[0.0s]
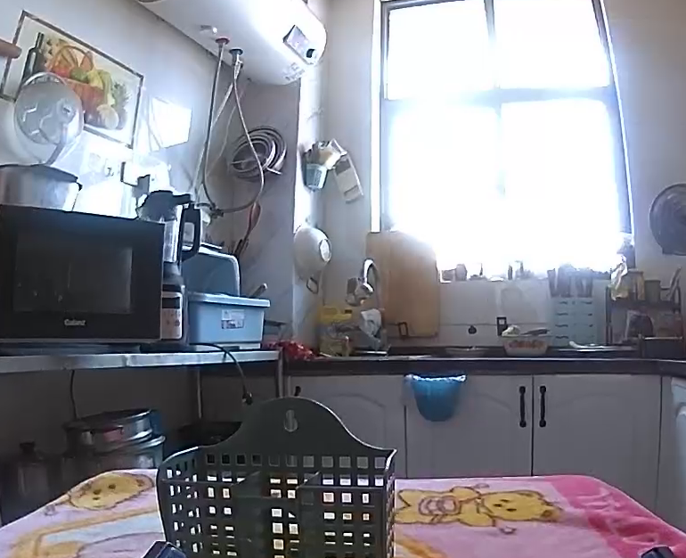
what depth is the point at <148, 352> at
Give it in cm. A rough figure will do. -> 132
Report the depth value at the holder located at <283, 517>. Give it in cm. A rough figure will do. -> 36
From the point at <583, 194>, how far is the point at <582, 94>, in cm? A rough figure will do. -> 53
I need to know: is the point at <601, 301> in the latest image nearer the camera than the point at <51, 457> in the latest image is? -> no
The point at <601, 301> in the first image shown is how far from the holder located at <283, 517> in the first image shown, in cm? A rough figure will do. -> 199
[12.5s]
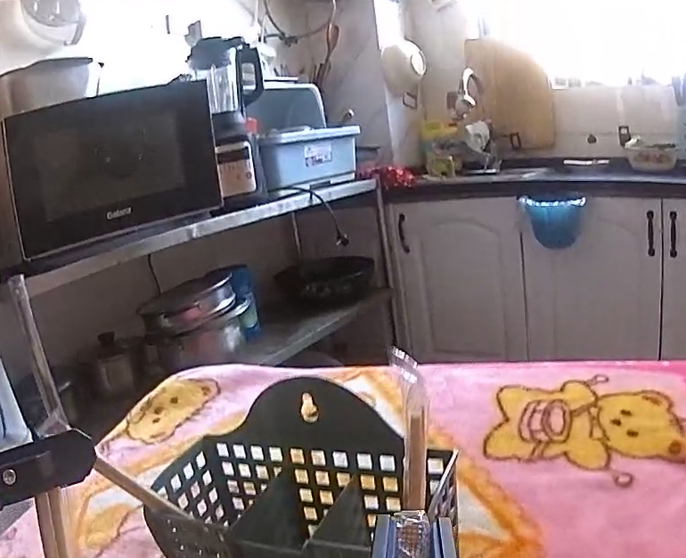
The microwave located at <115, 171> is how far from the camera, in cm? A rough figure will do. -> 91
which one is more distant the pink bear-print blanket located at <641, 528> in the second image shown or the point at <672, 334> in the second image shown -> point at <672, 334> in the second image shown
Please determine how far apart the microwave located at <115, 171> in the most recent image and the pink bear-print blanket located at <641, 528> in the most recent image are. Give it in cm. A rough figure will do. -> 94
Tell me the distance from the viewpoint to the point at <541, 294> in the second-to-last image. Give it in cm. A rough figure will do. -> 215
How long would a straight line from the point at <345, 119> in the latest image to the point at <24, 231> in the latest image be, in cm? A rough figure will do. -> 102
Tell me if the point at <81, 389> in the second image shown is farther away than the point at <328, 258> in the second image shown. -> no
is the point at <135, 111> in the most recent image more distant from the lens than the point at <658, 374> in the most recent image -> yes
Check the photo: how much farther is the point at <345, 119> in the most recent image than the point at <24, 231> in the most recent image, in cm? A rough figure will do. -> 78
